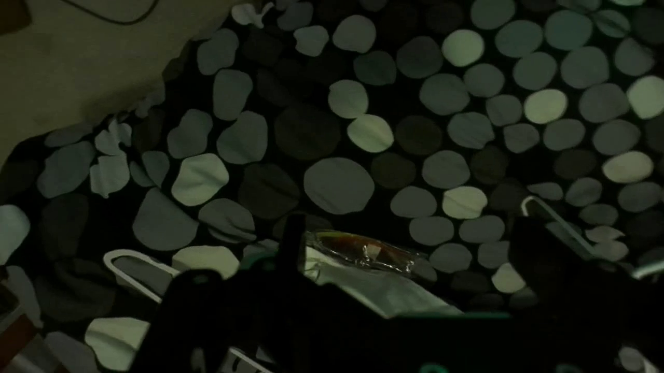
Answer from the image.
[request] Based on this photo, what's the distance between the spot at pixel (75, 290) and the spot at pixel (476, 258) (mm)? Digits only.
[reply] 575
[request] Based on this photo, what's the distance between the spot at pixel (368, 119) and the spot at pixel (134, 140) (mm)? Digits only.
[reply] 320
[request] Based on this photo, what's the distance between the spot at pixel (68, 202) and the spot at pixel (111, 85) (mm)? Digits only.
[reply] 969
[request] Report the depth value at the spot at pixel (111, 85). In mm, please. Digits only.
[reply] 1319
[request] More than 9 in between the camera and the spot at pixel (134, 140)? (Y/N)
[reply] Y
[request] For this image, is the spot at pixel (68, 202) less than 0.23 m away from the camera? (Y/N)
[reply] N
